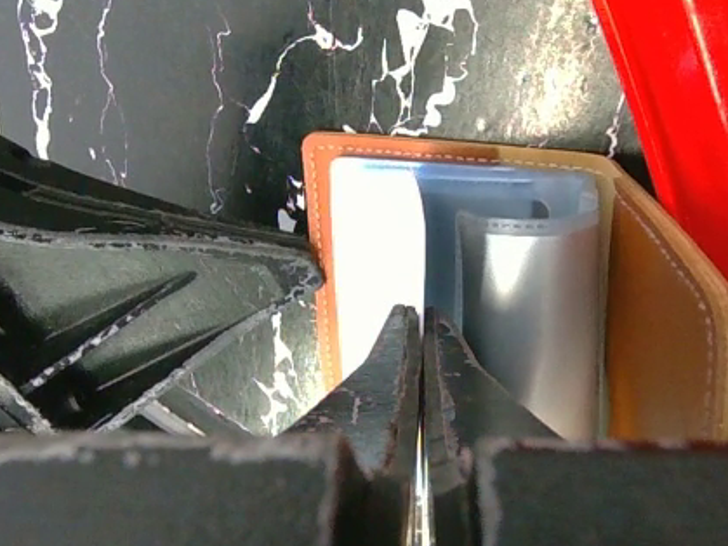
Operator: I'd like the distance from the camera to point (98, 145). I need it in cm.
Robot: about 25.3 cm
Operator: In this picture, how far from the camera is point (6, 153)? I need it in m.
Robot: about 0.179 m
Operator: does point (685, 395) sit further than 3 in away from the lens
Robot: yep
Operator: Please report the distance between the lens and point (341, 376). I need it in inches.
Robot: about 7.9 in
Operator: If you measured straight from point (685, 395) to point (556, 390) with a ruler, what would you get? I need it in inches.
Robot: about 1.3 in
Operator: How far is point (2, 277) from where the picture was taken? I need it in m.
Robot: about 0.172 m
